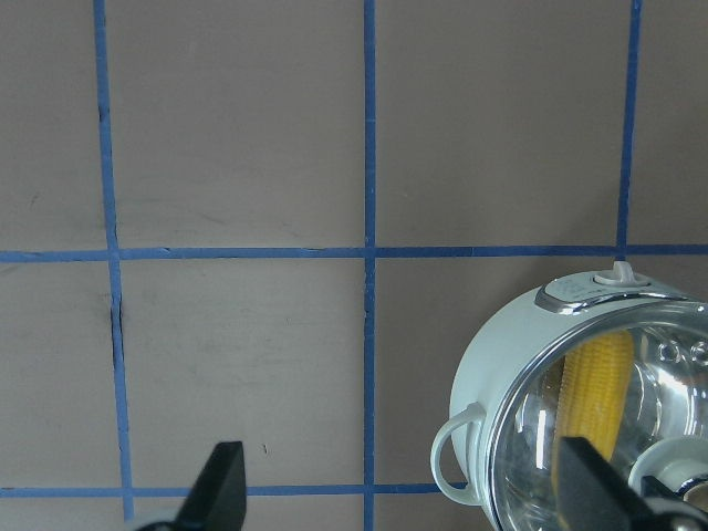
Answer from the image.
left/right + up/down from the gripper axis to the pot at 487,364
Go 9.2 cm right and 4.7 cm down.
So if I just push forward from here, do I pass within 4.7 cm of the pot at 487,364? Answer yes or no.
No.
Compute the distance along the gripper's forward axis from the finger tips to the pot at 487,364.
I'd say 24.8 cm.
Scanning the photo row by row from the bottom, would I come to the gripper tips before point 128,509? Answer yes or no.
No.
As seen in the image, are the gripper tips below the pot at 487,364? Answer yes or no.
Yes.
